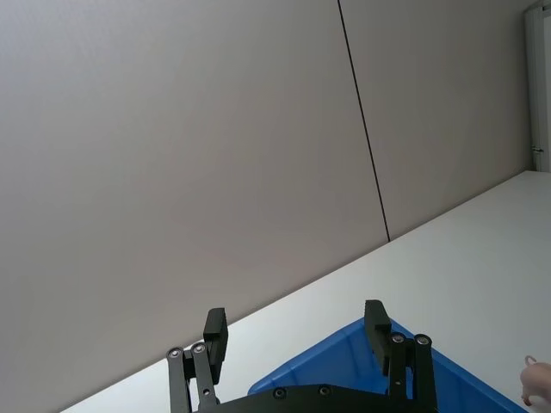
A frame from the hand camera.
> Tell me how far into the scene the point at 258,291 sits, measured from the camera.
59.2cm
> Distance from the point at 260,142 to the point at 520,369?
43.7cm
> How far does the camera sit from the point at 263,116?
54.2cm
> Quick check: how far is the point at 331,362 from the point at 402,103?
48.9cm
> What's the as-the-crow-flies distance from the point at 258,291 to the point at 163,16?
44.9cm
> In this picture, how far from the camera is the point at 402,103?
64.2cm
